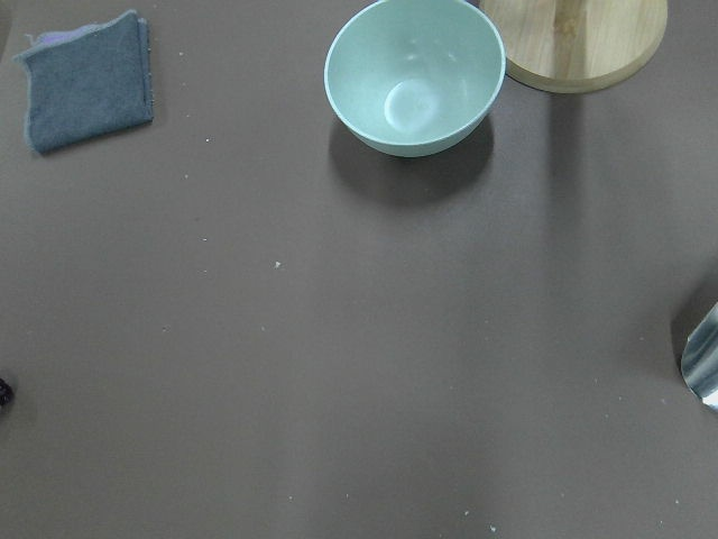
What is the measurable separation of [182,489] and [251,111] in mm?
317

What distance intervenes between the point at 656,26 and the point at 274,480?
1.510ft

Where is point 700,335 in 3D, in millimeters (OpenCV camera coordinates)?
(220, 44, 335)

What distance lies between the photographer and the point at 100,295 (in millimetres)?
441

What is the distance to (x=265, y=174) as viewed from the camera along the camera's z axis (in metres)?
0.446

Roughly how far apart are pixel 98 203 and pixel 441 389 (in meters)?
0.341

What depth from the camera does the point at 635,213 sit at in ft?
1.262

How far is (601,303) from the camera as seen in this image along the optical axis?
0.371 m

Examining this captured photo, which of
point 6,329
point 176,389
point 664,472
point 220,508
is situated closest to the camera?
point 664,472

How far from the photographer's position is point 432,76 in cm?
43.2

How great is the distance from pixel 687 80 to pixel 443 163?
0.200 metres

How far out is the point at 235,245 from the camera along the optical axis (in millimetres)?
432

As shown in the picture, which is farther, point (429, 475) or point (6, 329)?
point (6, 329)

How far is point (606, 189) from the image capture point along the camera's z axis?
393mm

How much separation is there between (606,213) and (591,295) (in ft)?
0.212

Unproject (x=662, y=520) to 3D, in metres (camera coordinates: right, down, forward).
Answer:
(0.193, 0.161, 0.329)

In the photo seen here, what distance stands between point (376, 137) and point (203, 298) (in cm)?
19.2

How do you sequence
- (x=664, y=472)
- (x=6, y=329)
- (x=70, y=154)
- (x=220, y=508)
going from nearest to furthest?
(x=664, y=472) → (x=220, y=508) → (x=6, y=329) → (x=70, y=154)

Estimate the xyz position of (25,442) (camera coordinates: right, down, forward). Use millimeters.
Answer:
(-270, 141, 416)

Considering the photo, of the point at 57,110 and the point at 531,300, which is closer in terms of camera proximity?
the point at 531,300

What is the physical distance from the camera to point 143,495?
0.389m

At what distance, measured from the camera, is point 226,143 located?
46.1 cm

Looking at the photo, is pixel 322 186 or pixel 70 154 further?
pixel 70 154
